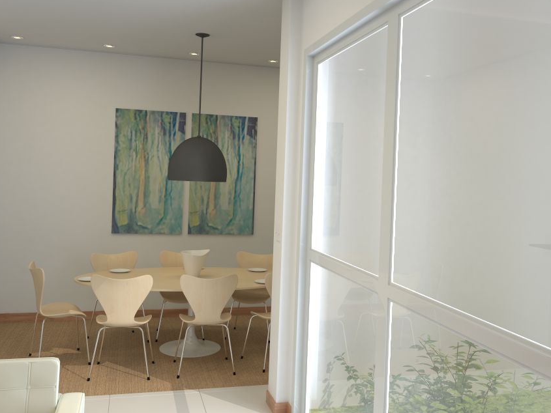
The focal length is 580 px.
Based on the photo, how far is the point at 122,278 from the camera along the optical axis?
18.9ft

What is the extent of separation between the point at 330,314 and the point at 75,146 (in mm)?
4398

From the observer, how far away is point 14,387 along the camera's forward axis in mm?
2563

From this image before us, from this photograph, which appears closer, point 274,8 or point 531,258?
point 531,258

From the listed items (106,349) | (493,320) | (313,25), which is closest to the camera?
(493,320)

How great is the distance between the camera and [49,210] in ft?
22.4

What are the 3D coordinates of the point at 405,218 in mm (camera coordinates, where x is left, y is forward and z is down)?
(-611, 2704, 57)

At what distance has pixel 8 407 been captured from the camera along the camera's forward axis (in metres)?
2.54

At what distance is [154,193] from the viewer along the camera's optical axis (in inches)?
279

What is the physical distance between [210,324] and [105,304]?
92 centimetres

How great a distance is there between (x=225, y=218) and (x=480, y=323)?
5.40 metres

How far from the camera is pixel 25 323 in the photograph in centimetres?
677

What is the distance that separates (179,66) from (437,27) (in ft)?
16.8

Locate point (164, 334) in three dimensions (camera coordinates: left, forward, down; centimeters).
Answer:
(122, 647, 141)

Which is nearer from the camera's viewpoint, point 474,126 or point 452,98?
point 474,126

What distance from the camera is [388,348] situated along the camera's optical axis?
9.36ft

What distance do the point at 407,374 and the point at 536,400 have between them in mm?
884

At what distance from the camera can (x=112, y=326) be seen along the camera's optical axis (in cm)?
504

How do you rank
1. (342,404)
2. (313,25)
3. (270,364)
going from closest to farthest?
(342,404), (313,25), (270,364)

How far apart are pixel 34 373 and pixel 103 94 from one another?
488 centimetres

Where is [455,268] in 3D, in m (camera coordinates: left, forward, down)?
(-0.71, 2.28, 0.25)

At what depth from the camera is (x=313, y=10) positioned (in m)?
3.96

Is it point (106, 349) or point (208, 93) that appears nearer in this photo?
point (106, 349)
